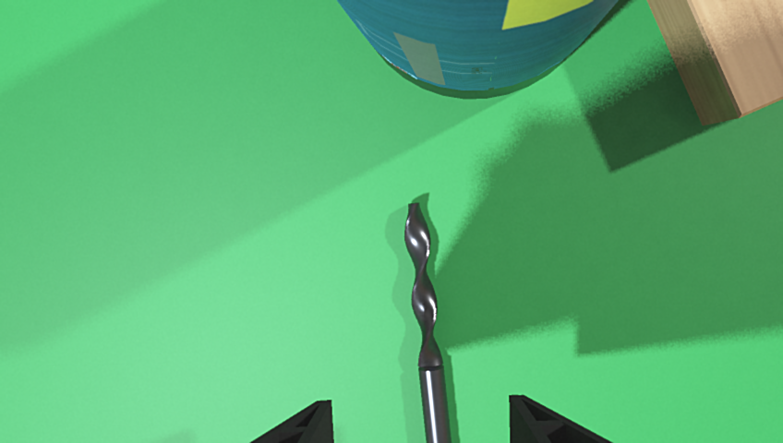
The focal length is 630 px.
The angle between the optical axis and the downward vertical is 8 degrees.
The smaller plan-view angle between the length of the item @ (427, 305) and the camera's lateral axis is 84 degrees.
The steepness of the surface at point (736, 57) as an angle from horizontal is 0 degrees.
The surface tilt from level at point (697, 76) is 90 degrees.
